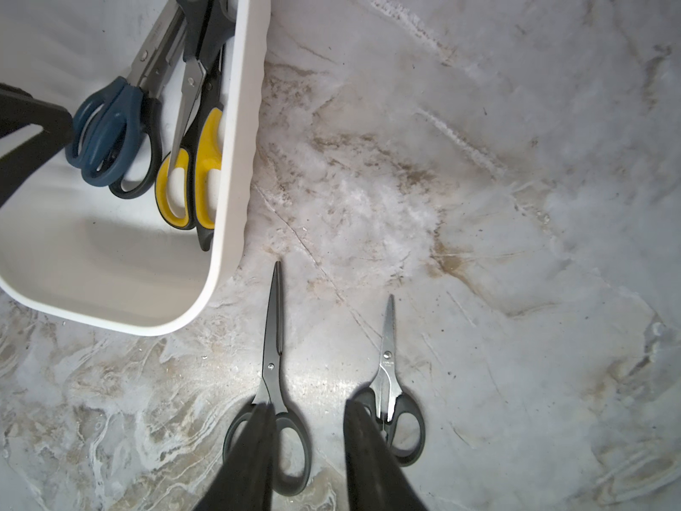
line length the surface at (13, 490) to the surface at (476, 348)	45.5 cm
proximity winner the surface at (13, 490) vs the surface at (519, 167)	The surface at (519, 167)
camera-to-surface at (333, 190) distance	20.7 cm
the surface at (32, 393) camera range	24.1 cm
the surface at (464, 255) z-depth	20.7 cm
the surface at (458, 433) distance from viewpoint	22.2 cm
